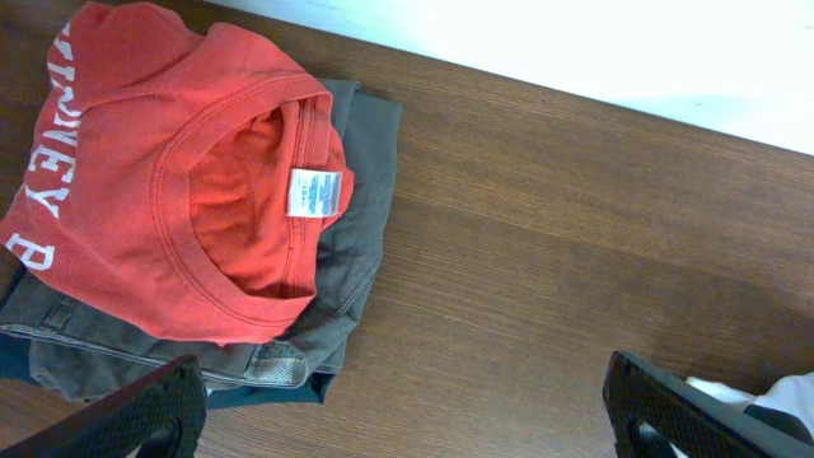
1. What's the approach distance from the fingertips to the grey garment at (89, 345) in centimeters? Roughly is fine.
Approx. 15 cm.
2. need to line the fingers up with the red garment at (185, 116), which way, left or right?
That's left.
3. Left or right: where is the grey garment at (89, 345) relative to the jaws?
left
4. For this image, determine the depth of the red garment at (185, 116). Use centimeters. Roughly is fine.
Approximately 29 cm.
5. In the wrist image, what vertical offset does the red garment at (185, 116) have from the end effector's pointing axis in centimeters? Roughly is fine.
Around 2 cm up, I think.
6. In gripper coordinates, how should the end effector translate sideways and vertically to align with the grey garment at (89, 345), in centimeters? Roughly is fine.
The gripper should go 23 cm left and 13 cm down.
